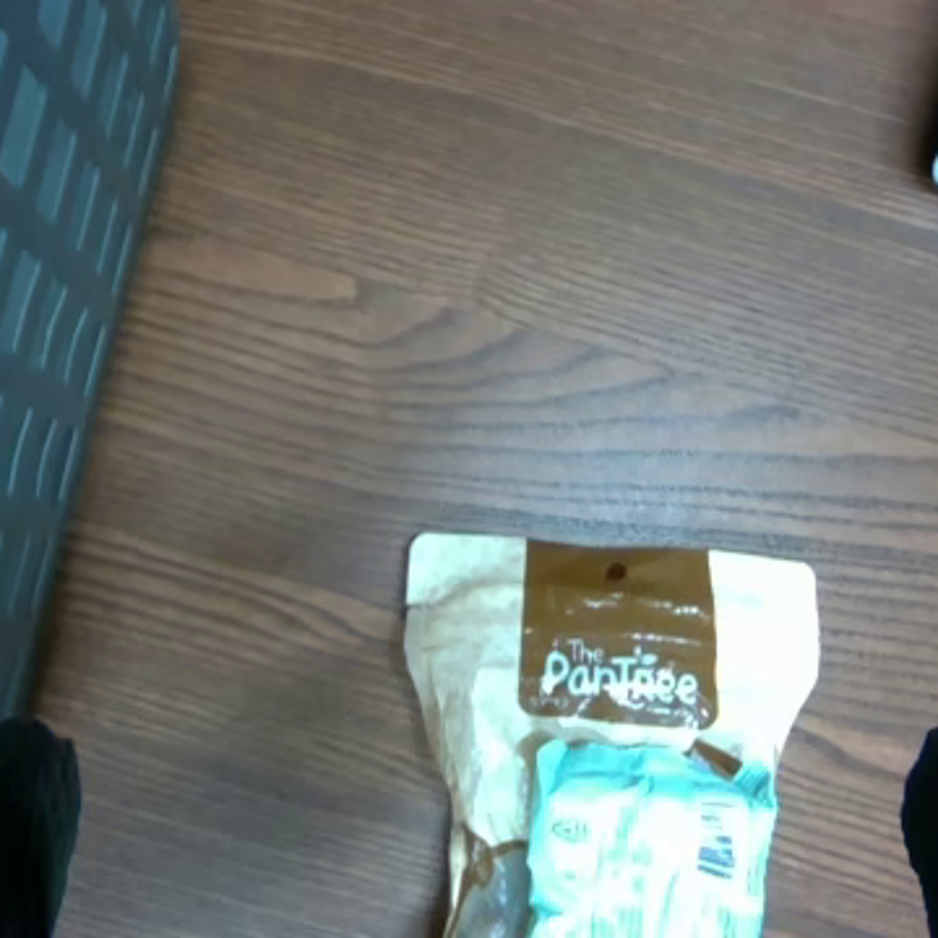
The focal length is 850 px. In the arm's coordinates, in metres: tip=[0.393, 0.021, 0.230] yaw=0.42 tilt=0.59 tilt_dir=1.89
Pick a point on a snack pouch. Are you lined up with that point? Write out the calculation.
Snack pouch: at (613, 663)
Where the gripper would land: (426, 639)
Gap right in the image ≈ 0.065 m
Gap up in the image ≈ -0.006 m
Image right, in the arm's axes = (cos(yaw), sin(yaw)) = (cos(0.42), sin(0.42)) = (0.913, 0.408)
Image up, in the arm's axes = (-sin(yaw), cos(yaw)) = (-0.408, 0.913)
Move = gap right × image right + gap up × image up = 0.065 × (0.913, 0.408) + (-0.006) × (-0.408, 0.913) = (0.062, 0.021) m
New position = tip + move = (0.393, 0.021) + (0.062, 0.021) = (0.455, 0.042) m
Length of the move = √(0.062² + 0.021²) = 0.065 m
Lined up (within 0.02 m)? 0.065 ≥ 0.02, so no
